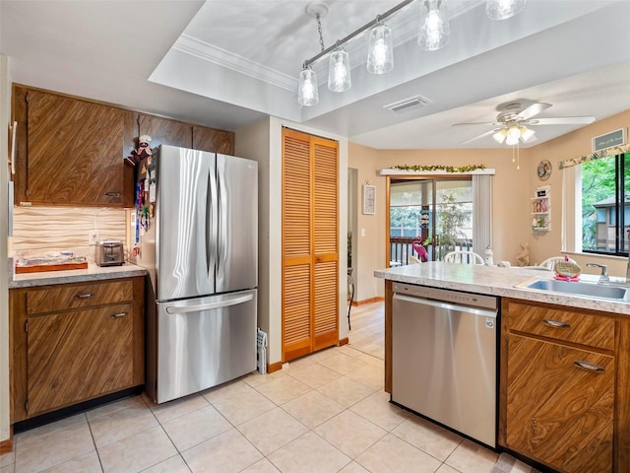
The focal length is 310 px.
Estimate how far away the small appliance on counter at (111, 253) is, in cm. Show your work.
Edge pixels: (94, 253), (124, 253)
True size ≈ 24.1 cm
Size in pixels = 124 − 94 = 30 px
Depth = focal length × true size ÷ size in pixels = 310 × 24.1 ÷ 30 = 249.0 cm
